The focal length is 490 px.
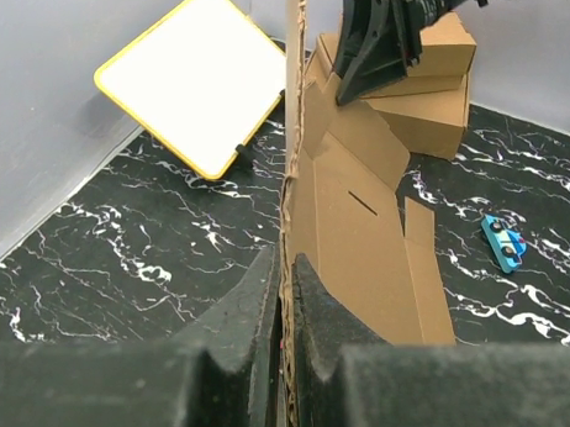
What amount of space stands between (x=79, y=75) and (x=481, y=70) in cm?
65.1

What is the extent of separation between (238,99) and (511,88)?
47.5 cm

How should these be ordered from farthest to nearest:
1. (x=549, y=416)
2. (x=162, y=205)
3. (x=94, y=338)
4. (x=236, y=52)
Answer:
(x=236, y=52)
(x=162, y=205)
(x=94, y=338)
(x=549, y=416)

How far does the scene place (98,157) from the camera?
2.349ft

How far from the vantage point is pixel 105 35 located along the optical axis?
2.198 feet

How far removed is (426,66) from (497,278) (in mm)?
317

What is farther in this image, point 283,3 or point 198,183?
point 283,3

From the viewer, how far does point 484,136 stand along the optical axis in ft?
2.545

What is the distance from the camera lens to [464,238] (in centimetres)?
64.5

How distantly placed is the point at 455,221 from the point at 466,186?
7.2cm

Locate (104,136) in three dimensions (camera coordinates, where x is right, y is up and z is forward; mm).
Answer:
(-271, 116, 725)

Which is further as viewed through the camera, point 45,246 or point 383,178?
point 45,246

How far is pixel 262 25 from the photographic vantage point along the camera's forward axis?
1.009m

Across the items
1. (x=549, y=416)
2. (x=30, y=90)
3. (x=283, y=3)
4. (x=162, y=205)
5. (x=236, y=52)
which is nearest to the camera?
(x=549, y=416)

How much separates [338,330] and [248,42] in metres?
0.764

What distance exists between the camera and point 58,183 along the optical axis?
673 mm

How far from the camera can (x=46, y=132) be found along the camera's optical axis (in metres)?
0.635

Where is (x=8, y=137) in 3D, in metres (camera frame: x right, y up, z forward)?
(-0.338, 0.093, 0.587)

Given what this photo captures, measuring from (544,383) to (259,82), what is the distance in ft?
2.532

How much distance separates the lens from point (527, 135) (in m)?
0.780

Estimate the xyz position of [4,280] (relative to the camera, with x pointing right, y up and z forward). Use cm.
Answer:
(-34.2, -8.2, 59.1)

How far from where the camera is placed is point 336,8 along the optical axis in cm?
88.9
